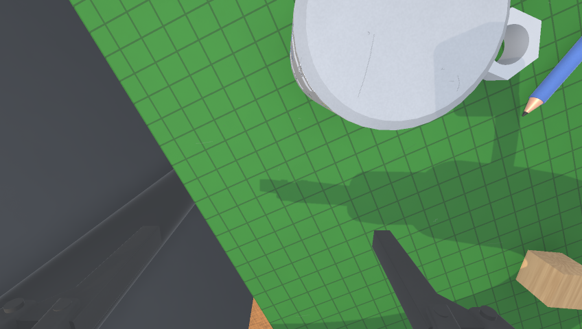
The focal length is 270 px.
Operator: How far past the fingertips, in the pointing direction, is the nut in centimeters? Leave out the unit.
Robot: 7.9
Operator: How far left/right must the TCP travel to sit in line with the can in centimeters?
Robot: 4.7 right
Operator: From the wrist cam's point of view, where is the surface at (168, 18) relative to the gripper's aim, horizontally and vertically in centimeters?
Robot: 7.2 left, 11.8 up
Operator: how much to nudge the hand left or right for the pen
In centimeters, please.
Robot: 20.2 right
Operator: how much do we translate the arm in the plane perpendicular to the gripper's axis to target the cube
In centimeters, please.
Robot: 22.8 right, 8.0 down
